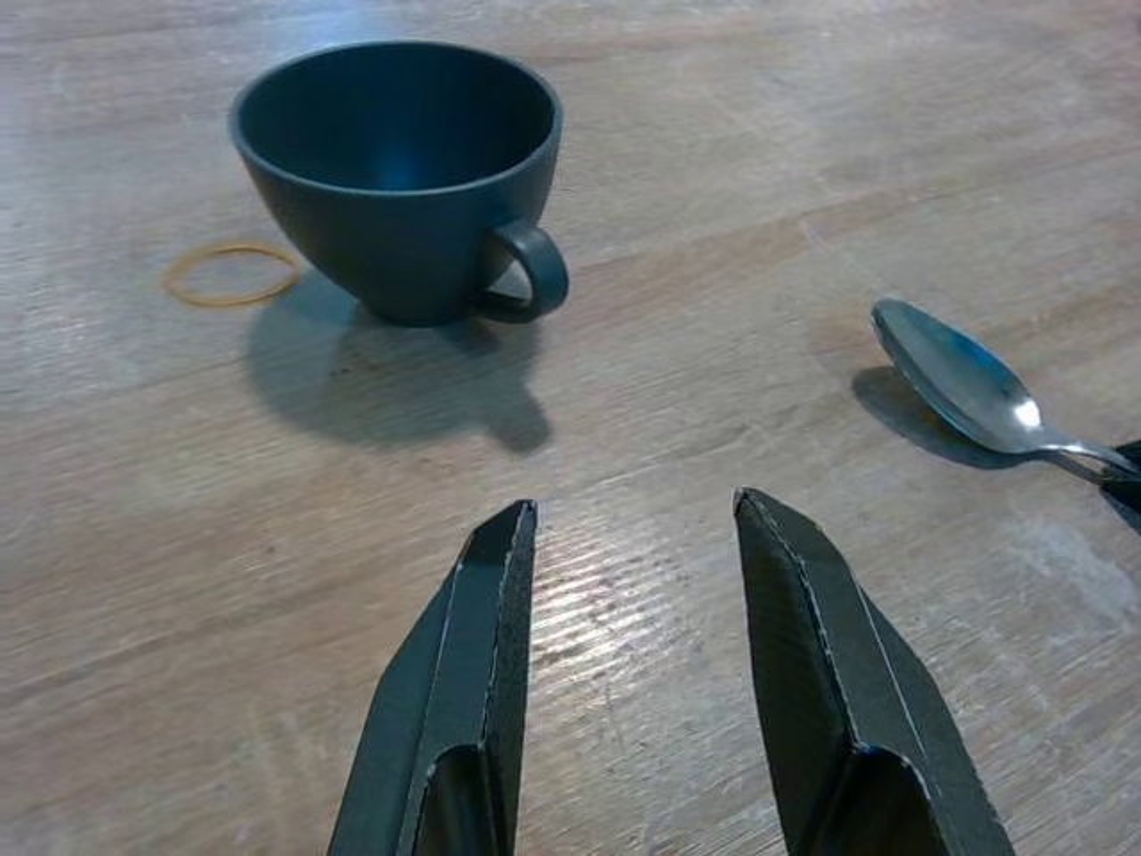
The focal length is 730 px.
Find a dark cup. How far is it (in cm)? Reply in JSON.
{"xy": [398, 159], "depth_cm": 25.6}
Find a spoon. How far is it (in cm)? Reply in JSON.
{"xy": [960, 378], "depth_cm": 22.5}
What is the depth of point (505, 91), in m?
0.24
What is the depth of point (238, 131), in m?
0.20
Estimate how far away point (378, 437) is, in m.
0.21
